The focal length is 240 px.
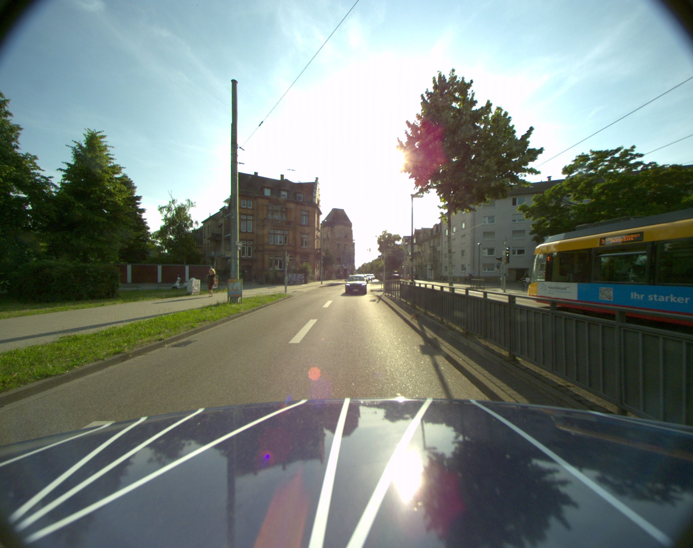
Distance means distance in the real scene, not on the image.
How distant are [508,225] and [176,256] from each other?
59.8 metres

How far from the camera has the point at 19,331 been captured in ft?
21.2

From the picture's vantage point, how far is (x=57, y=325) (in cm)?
727

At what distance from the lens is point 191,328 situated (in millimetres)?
7362

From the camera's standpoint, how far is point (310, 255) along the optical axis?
40154mm

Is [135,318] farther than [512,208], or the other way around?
[512,208]

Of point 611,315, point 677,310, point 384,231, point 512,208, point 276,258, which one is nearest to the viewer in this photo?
point 677,310

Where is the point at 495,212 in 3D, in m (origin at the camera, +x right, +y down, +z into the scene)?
(26.50, -11.54, 43.69)

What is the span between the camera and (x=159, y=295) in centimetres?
1643

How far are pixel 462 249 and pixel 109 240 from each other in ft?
168

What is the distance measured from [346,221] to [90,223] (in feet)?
200

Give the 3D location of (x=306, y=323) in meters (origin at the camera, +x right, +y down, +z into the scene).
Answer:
(-1.45, 1.65, 8.49)

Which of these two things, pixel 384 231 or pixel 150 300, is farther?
pixel 384 231

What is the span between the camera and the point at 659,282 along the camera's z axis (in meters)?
6.75

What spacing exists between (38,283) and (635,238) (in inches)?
908

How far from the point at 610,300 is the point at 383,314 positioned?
7435mm

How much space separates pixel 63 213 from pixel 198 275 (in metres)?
16.8

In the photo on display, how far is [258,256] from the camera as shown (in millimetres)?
35608

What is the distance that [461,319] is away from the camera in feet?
16.8

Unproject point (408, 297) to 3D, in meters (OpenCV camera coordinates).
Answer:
(2.51, 0.85, 10.06)

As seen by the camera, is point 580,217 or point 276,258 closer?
point 580,217

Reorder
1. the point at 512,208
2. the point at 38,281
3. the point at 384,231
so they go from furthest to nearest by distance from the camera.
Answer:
the point at 384,231 > the point at 512,208 > the point at 38,281

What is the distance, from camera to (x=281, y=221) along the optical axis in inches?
1419
